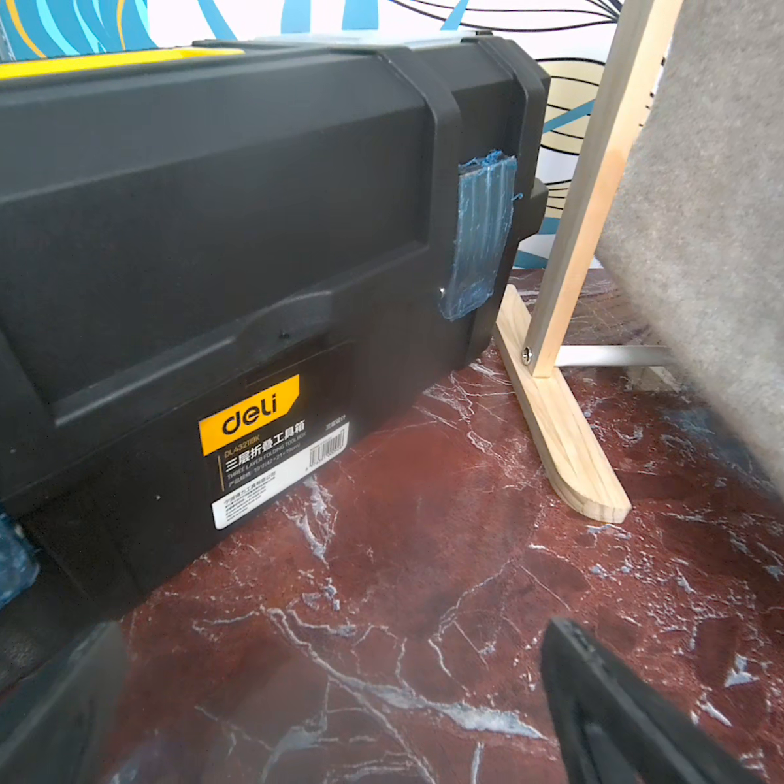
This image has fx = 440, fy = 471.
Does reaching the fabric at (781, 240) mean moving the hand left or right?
Going by the photo, right.
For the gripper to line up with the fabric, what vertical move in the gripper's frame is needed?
I'd say 2.3 inches up.
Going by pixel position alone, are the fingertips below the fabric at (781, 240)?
Yes.
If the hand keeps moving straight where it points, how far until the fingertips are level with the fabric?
5.1 inches from the fingertips.
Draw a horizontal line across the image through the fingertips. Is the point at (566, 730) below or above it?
The point at (566, 730) appears below the fingertips in the image.
